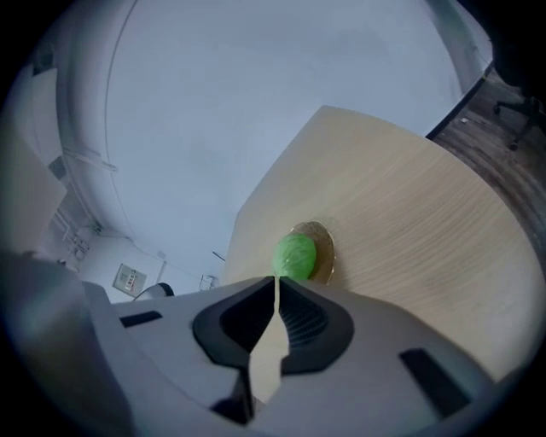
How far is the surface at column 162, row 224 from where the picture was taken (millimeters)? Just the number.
1277
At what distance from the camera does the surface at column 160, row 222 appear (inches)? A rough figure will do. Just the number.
49
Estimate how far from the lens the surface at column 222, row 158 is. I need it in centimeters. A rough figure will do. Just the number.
75
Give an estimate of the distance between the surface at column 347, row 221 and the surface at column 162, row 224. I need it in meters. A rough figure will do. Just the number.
1.85
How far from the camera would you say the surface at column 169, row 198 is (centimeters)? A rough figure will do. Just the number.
97
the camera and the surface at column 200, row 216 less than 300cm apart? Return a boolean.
True
